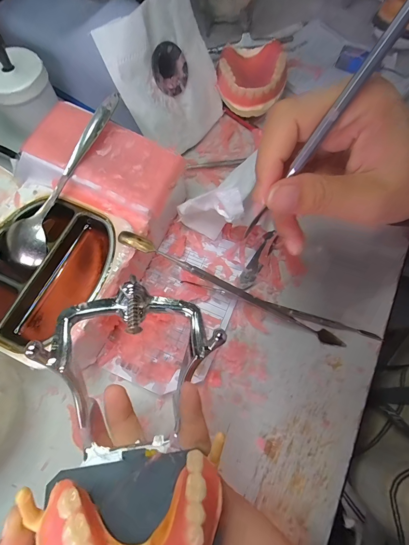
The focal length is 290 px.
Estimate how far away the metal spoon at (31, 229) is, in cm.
22.1
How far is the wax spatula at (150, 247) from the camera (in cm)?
22.7
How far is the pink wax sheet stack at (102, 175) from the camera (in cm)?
22.7
